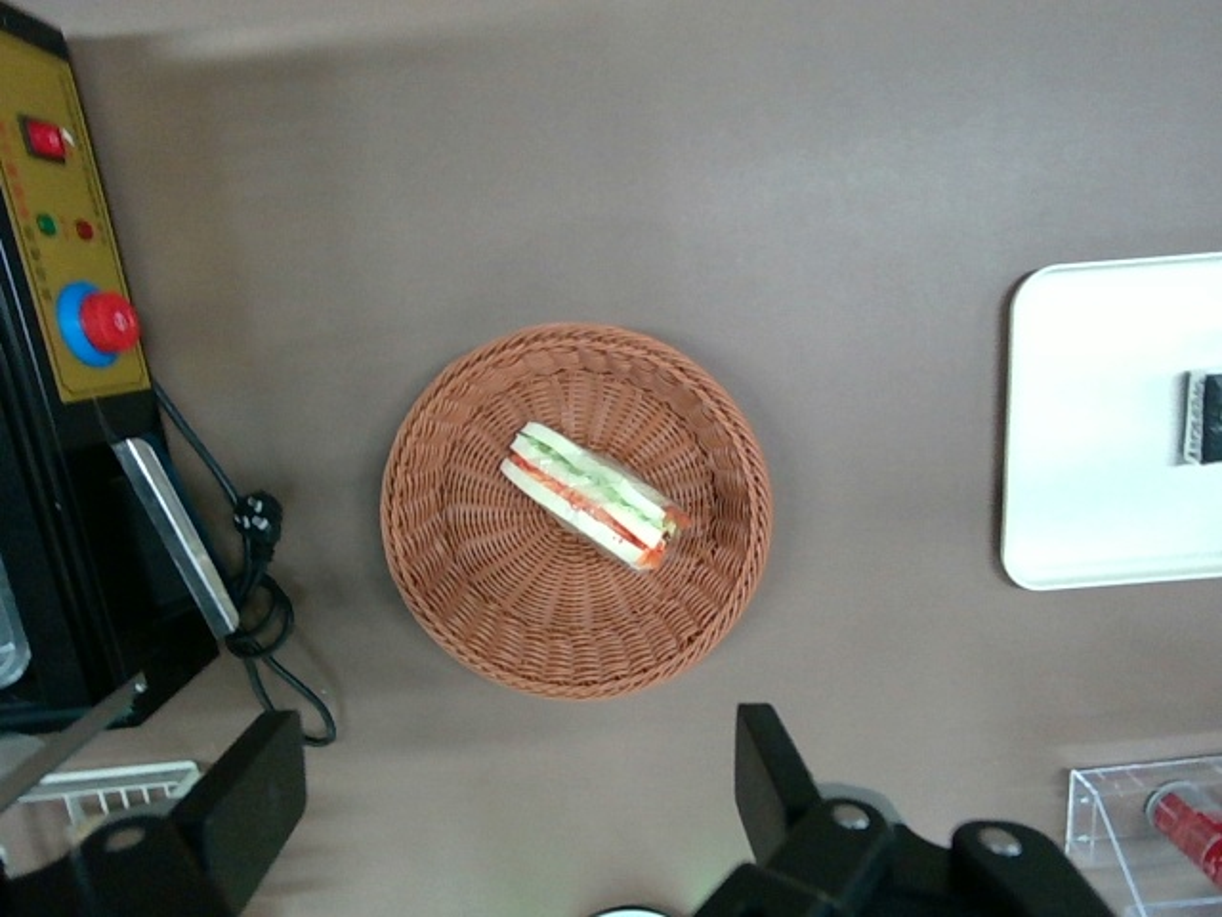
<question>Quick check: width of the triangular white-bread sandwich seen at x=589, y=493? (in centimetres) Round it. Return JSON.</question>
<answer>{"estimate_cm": 5}</answer>
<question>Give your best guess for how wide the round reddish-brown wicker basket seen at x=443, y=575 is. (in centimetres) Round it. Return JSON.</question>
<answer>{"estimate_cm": 29}</answer>
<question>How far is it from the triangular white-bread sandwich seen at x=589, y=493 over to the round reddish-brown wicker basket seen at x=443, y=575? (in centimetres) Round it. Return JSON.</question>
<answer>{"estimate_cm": 15}</answer>
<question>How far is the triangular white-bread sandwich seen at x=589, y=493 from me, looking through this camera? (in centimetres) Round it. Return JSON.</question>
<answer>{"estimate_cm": 52}</answer>
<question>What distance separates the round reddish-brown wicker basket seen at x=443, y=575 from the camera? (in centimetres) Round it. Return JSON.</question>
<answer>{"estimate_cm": 59}</answer>
